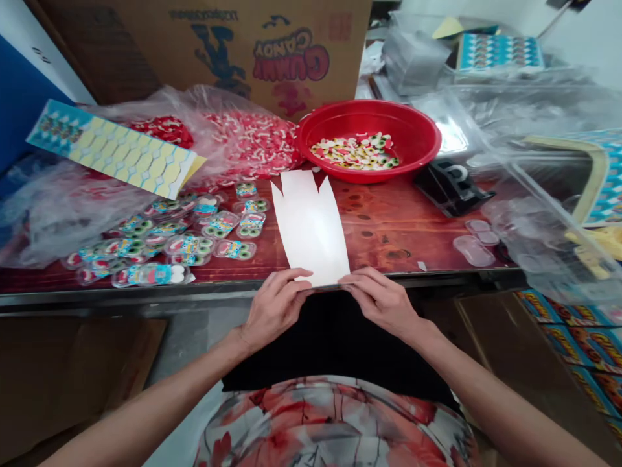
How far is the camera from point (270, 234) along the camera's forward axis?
408 millimetres

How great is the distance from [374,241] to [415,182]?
0.235m

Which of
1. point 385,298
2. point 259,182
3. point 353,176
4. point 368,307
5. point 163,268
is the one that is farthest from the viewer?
point 259,182

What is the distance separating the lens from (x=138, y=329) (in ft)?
2.772

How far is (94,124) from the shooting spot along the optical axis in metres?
0.367

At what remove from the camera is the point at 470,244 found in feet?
1.307

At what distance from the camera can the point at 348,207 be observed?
454mm

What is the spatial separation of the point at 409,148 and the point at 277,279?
1.668ft

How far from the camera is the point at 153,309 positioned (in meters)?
0.886

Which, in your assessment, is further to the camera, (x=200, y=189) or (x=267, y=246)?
(x=200, y=189)

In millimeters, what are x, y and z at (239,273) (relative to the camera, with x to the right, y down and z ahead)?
(-130, 97, 369)

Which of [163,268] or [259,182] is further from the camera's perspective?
[259,182]

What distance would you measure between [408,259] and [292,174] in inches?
14.26

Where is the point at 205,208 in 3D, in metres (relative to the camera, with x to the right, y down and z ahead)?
(-0.210, -0.067, 0.412)

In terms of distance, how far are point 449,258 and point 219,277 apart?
0.440 meters

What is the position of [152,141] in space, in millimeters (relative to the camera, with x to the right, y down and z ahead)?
(-266, -205, 353)

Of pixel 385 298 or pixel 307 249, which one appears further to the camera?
pixel 307 249

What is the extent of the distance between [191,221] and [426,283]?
2.418 feet

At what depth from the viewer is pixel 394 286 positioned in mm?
258

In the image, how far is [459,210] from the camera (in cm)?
41.0

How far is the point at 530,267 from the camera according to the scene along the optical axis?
0.350 meters

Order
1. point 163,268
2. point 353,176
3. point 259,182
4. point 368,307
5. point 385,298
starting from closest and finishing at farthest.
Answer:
point 385,298 → point 368,307 → point 163,268 → point 353,176 → point 259,182

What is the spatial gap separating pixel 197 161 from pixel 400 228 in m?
0.416
